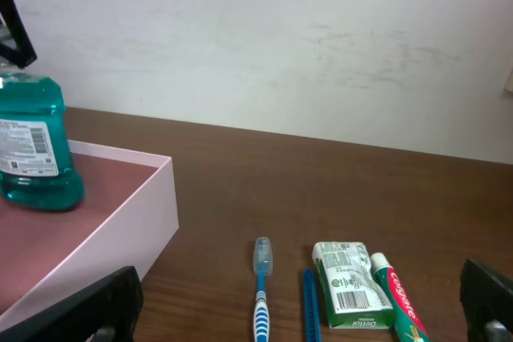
Putting the toothpaste tube at pixel column 408, row 326 and the toothbrush at pixel column 263, row 256 in a lunchbox without changing their sideways order in the image, on which side does the toothbrush at pixel column 263, row 256 end up: left or right?
Answer: left
In standard image pixel coordinates, would the check x(the toothbrush at pixel column 263, row 256) < x(the toothpaste tube at pixel column 408, row 326) pass?
Answer: yes
Would you be wrong to say the blue bottle at pixel column 39, row 183 is in neither the centre nor the right of the picture?
Answer: no
Which gripper side, right or left, should face the blue bottle at pixel column 39, row 183 for a sideways push, as the camera sees it?
Answer: left
